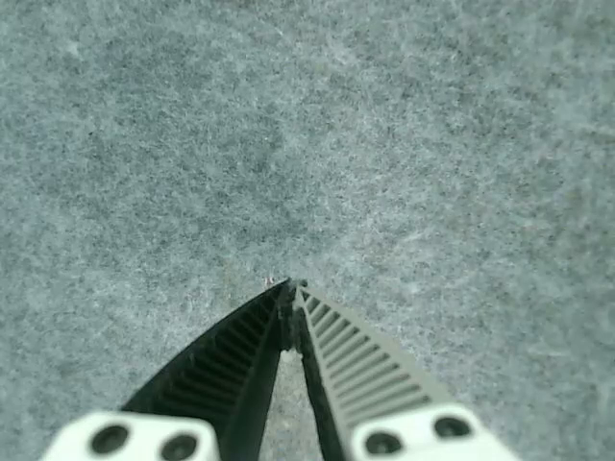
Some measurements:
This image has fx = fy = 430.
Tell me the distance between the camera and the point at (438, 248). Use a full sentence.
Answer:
The distance between the lens and the point at (438, 248) is 14.3 cm.
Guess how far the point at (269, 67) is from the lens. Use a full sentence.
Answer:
The point at (269, 67) lies at roughly 14.3 cm from the camera.
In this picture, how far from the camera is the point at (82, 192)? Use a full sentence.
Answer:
From the viewpoint of this photo, the point at (82, 192) is 14.9 cm away.
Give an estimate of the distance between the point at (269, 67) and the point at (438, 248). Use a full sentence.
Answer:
The distance from the point at (269, 67) to the point at (438, 248) is 8.2 cm.
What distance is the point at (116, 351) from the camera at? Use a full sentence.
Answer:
Looking through the camera, the point at (116, 351) is about 15.1 cm away.
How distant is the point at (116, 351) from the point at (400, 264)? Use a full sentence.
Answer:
As the crow flies, the point at (400, 264) to the point at (116, 351) is 10.2 cm.
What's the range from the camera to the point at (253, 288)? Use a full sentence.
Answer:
The estimated depth of the point at (253, 288) from the camera is 14.7 cm.
